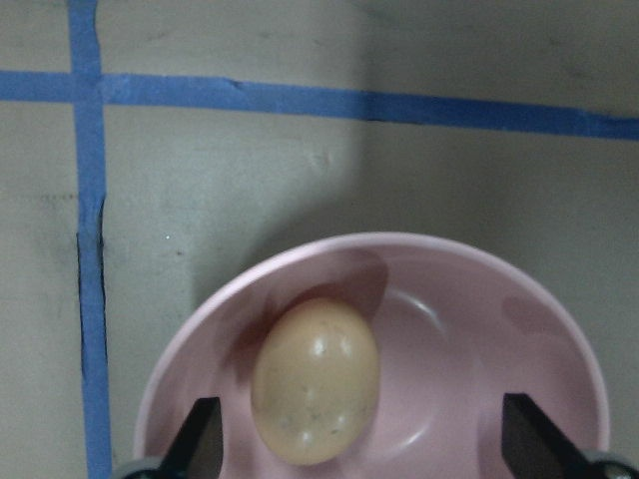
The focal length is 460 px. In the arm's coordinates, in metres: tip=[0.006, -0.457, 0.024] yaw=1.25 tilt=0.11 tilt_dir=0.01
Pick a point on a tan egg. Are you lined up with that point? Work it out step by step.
Tan egg: pixel (315, 378)
Where the gripper would land: (357, 406)
Error right in the image ~ -0.015 m
Error up in the image ~ 0.017 m
Image right, in the arm's axes = (cos(yaw), sin(yaw)) = (cos(1.25), sin(1.25)) = (0.315, 0.949)
Image up, in the arm's axes = (-sin(yaw), cos(yaw)) = (-0.949, 0.315)
Move = error right * image right + error up * image up = -0.015 * (0.315, 0.949) + 0.017 * (-0.949, 0.315) = (-0.021, -0.009) m
Goal = tip + move = (0.006, -0.457) + (-0.021, -0.009) = (-0.015, -0.466) m
Distance to move = sqrt((-0.021)**2 + (-0.009)**2) = 0.023 m
Lined up (within 0.02 m)? 0.023 >= 0.02, so no
